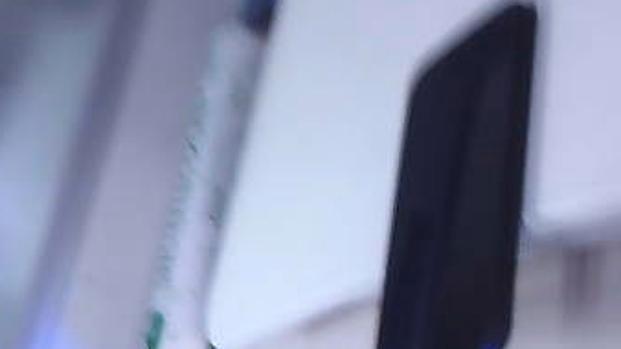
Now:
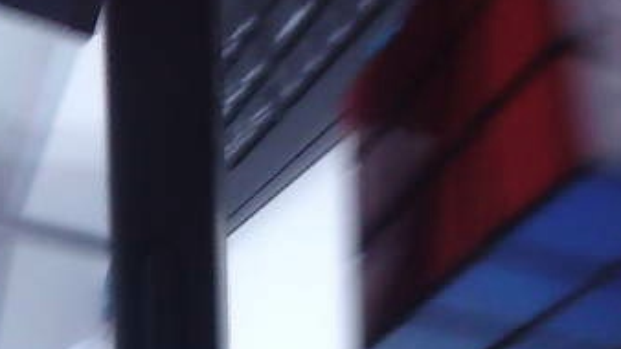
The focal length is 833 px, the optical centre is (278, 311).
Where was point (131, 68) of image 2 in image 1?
moved
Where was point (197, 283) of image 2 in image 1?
moved
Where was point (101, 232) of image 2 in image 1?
out of view
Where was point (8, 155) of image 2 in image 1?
out of view
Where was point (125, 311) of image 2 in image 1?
moved
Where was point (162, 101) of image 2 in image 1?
out of view
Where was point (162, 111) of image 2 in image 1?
out of view
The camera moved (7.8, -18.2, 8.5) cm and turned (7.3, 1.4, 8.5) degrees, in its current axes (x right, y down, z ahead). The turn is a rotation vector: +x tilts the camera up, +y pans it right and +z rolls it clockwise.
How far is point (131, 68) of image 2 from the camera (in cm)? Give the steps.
Same point in image 1: it moved, so can't triangulate
Depth ≈ 8.4 cm
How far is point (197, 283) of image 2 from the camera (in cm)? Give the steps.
Same point in image 1: it moved, so can't triangulate
Depth ≈ 8.5 cm
